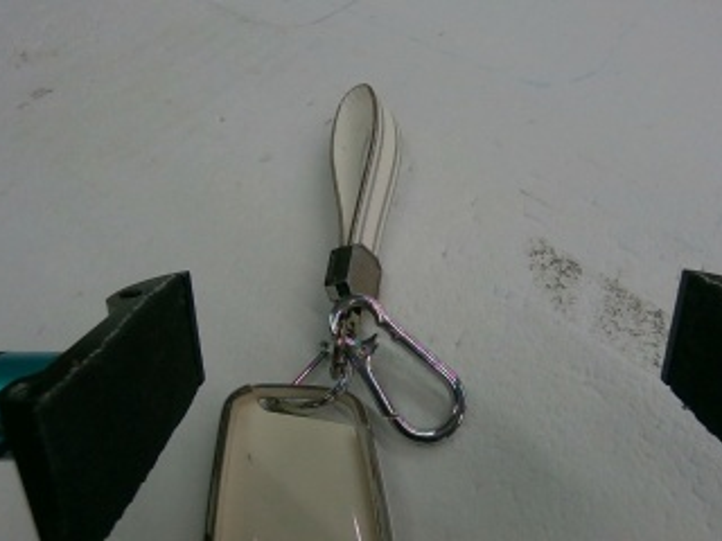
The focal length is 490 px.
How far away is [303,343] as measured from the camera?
0.476 feet

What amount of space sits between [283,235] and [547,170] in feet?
0.345

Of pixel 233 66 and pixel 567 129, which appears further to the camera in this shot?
pixel 233 66

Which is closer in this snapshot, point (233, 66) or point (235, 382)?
point (235, 382)

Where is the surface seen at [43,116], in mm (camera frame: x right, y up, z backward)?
(-130, 64, -205)

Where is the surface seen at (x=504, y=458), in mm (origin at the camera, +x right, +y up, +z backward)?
(38, -49, -127)

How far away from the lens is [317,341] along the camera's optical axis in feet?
0.478

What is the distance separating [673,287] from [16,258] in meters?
0.216

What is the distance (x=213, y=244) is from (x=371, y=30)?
0.148 m

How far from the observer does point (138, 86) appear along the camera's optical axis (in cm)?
21.7

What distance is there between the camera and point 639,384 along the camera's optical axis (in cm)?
13.8

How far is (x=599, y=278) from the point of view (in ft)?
0.524

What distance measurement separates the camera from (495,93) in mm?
217

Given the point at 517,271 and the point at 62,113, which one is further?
the point at 62,113

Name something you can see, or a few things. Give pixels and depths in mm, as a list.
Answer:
- cream glossy plastic key fob (301, 467): 115 mm

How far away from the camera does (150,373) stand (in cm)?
7.7

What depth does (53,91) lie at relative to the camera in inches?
8.46

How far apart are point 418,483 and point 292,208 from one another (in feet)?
0.328
